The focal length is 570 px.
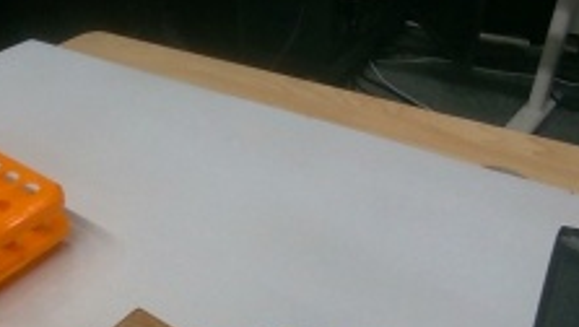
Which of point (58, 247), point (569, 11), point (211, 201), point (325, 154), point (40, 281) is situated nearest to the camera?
point (40, 281)

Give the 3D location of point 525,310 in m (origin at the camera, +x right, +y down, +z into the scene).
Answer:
(0.123, 0.079, 0.316)

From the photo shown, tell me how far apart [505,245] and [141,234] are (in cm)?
22.6

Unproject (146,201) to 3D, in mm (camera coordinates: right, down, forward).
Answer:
(-103, 27, 395)

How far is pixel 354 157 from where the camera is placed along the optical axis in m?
0.444

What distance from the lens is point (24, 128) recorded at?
488 mm

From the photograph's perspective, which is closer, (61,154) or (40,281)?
(40,281)

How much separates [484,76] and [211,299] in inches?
73.37

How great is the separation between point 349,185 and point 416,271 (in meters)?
0.092

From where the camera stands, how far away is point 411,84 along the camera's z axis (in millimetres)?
1986

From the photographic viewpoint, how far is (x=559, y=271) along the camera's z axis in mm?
86

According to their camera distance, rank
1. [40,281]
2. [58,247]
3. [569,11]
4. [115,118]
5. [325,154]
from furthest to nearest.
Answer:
[569,11] → [115,118] → [325,154] → [58,247] → [40,281]

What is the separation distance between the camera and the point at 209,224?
0.375 meters

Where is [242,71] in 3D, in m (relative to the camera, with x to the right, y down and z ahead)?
(-0.053, -0.099, 0.624)

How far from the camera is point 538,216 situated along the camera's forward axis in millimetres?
383

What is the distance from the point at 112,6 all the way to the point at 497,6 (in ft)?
4.434

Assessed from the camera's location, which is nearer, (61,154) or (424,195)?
(424,195)

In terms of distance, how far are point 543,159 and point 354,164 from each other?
0.505 ft

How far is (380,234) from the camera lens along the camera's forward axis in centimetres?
36.7

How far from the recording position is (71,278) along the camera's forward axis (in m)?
0.328

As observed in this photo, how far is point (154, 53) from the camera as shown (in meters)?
0.673

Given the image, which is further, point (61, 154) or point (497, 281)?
point (61, 154)

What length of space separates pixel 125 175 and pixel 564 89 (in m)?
1.792
